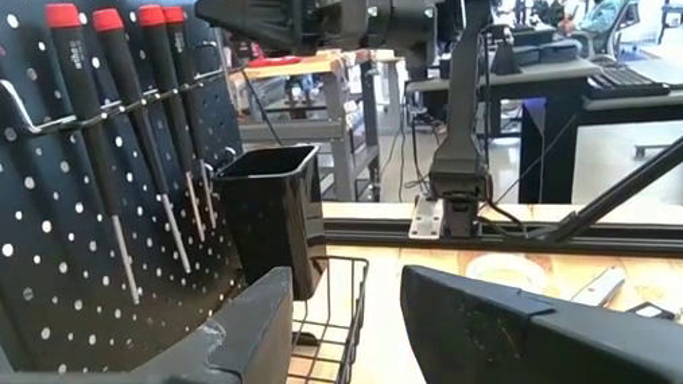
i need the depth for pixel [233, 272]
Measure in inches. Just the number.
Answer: 16.6
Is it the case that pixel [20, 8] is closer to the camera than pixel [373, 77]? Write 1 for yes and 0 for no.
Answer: 1
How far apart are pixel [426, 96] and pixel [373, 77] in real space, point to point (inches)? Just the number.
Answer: 55.3
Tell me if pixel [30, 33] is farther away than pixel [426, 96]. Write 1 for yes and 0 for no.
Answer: 0
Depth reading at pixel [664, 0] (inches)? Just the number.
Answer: 141.2
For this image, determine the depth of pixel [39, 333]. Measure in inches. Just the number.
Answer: 8.5
